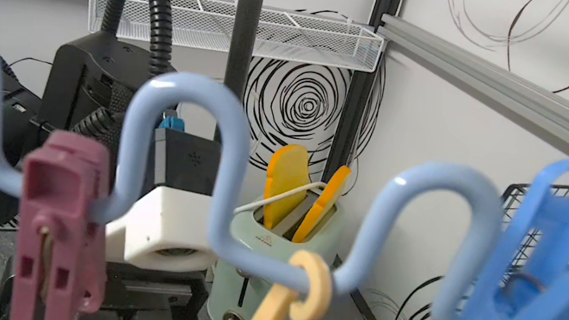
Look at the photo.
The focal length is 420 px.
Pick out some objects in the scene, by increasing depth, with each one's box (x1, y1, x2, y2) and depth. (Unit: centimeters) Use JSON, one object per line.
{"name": "yellow kitchen utensil", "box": [292, 166, 352, 243], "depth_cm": 57.8}
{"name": "yellow kitchen utensil", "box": [263, 144, 311, 229], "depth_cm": 61.7}

